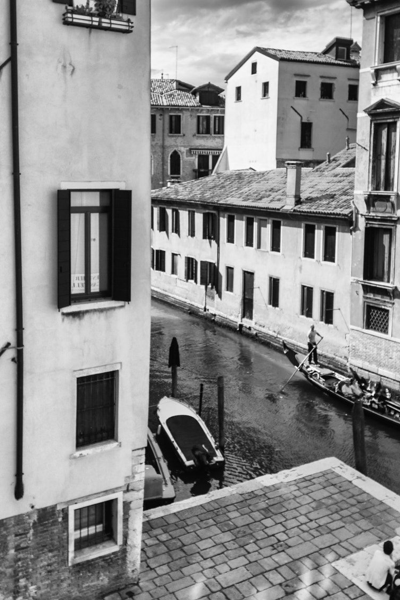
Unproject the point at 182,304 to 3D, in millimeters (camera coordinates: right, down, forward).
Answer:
(-1174, 190, 38449)

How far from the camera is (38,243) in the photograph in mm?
9080

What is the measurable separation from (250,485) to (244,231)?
19486mm

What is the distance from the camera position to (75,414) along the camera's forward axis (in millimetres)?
10082

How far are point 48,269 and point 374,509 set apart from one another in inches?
389

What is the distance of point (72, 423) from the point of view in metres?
10.1

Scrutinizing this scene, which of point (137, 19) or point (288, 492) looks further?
point (288, 492)

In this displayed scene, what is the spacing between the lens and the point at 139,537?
1146 cm

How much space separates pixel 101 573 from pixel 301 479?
6315 mm

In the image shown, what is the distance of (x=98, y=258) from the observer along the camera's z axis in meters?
9.94

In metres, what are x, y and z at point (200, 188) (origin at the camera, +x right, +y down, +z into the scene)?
(0.00, -7.52, 38.45)

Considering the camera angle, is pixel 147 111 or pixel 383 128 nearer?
pixel 147 111

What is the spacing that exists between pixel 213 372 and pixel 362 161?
451 inches

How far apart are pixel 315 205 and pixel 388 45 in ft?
26.0

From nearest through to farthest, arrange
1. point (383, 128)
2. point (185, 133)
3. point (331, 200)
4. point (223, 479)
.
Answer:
point (223, 479) < point (383, 128) < point (331, 200) < point (185, 133)

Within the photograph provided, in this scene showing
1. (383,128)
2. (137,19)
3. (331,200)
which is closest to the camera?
(137,19)

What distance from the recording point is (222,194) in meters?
35.3

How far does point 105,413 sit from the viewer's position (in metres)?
10.6

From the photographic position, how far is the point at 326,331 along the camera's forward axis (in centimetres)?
2790

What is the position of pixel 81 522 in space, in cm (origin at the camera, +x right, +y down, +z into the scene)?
(-214, 391, 1103)

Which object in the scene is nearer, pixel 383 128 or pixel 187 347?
pixel 383 128

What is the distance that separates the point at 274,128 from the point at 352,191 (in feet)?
43.5

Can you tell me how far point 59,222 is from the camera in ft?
29.9
